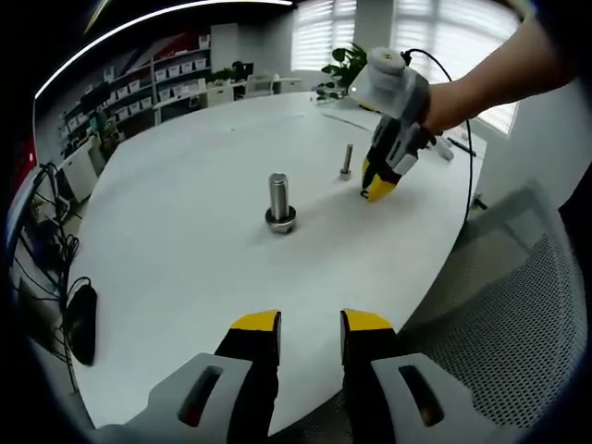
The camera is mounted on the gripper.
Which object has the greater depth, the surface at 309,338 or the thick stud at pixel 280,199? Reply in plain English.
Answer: Between the surface at 309,338 and the thick stud at pixel 280,199, the object deeper in the scene is the thick stud at pixel 280,199.
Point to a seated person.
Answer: I don't see a seated person.
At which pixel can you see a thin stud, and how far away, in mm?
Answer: 347,160, 295 mm
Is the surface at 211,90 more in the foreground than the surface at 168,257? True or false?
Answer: false
